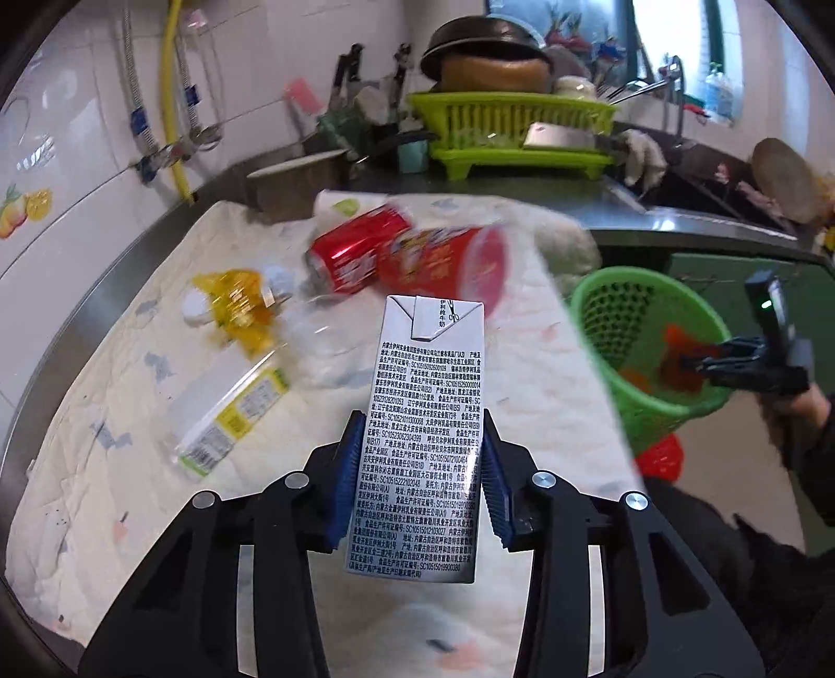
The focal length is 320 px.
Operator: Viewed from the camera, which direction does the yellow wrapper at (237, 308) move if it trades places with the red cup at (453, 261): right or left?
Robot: right
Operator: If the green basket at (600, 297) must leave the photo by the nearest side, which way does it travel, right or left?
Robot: right
